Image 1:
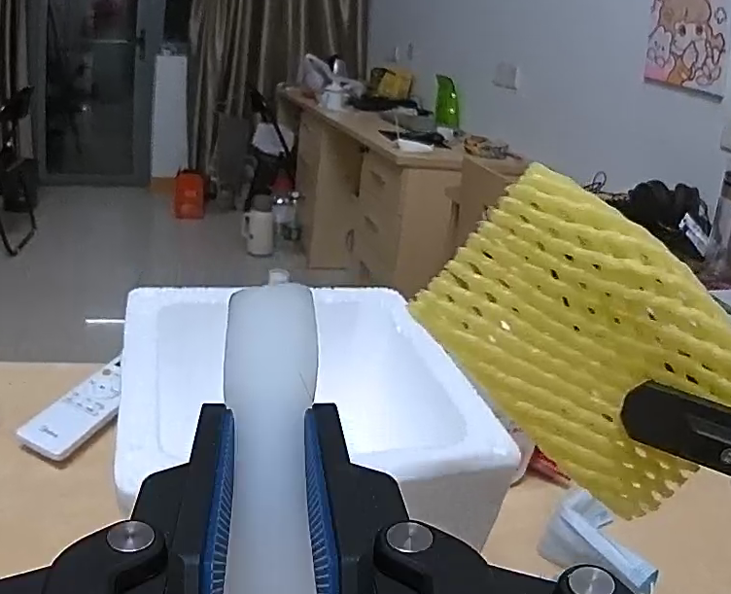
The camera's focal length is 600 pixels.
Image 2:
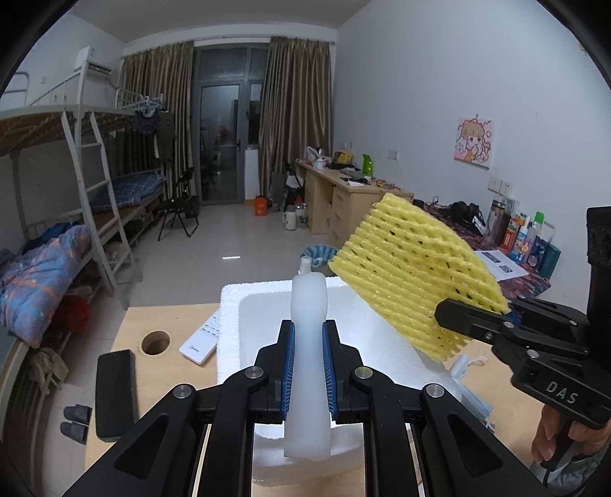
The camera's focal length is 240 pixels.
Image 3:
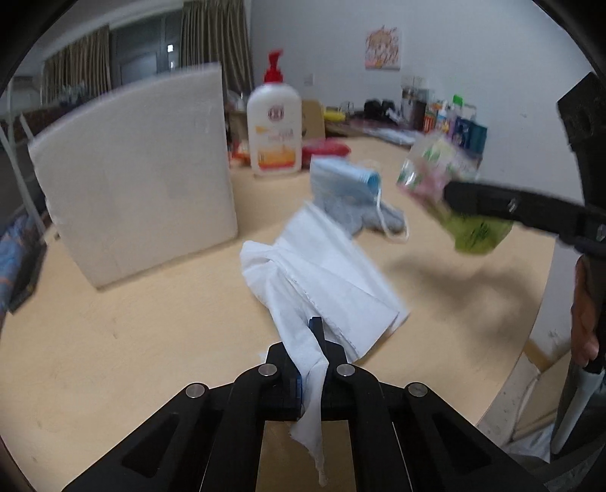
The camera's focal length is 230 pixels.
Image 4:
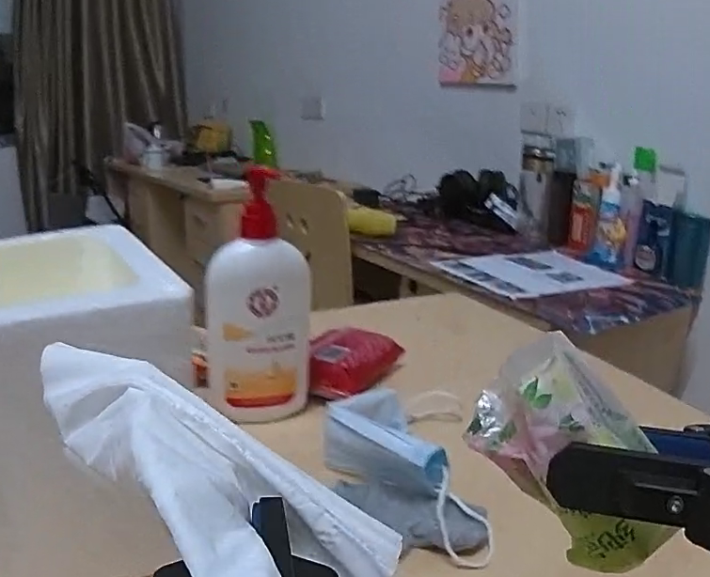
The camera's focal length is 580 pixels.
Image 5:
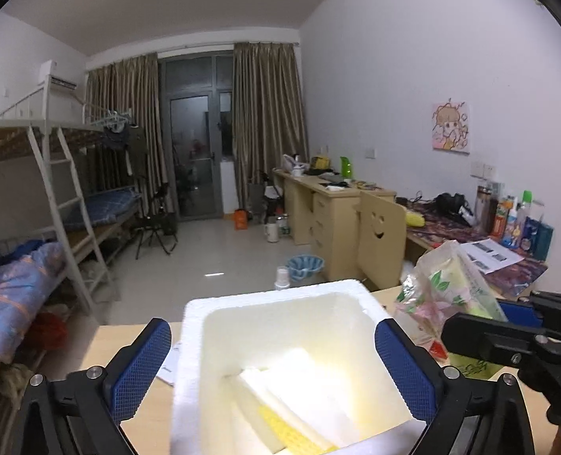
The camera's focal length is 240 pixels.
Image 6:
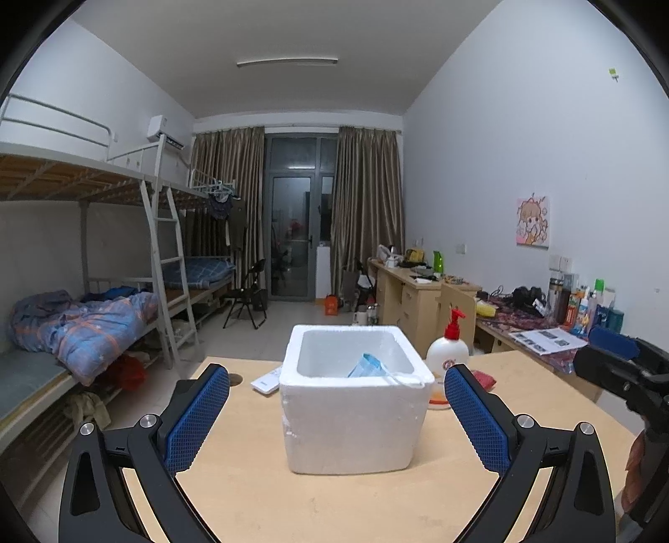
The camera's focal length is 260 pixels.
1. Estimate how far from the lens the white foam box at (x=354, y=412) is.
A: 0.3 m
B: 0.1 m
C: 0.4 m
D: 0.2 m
A
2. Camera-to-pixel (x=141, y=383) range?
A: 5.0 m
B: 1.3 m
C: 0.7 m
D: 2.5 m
B
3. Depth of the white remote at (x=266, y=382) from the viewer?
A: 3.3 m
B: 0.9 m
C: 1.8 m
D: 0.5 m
D
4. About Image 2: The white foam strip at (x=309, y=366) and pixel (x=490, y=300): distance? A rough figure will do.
0.1 m
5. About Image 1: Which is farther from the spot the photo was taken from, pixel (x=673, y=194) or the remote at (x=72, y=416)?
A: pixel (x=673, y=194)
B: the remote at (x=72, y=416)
A
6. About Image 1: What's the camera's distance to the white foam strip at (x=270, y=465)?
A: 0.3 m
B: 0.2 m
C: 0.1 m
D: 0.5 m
C
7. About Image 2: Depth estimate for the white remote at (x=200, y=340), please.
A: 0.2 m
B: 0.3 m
B
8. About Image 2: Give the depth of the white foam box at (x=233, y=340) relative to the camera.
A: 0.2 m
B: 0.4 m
A
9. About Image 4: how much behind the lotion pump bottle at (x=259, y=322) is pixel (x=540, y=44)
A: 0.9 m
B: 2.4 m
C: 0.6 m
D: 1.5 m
A
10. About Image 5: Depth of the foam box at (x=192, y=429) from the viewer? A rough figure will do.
0.1 m
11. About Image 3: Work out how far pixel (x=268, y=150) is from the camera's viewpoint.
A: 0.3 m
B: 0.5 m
A
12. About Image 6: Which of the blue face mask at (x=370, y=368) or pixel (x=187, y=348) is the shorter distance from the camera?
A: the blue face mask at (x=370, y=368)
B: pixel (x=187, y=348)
A
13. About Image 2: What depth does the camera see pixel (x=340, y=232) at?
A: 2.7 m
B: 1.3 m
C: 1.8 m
C
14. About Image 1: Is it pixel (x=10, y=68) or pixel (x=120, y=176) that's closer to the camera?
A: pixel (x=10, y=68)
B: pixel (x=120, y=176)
A
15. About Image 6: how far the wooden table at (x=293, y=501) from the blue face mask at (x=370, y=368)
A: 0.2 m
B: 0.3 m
A
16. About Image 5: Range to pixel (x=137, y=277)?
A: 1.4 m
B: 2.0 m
B
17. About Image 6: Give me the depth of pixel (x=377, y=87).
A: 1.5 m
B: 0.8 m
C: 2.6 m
C
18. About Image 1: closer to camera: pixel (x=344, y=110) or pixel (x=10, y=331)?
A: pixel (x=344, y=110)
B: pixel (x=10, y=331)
B
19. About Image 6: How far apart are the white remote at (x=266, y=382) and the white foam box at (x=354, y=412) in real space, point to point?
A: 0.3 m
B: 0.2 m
A
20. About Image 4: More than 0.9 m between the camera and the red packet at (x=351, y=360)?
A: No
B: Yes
A
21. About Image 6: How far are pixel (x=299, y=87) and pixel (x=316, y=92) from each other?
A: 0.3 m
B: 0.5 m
A
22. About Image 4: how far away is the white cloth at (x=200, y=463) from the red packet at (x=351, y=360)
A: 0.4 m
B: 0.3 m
A
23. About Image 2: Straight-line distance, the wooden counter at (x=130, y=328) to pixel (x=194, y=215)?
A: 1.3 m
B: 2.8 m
B
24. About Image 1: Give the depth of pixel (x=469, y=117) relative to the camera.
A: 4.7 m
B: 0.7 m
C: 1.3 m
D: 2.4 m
D
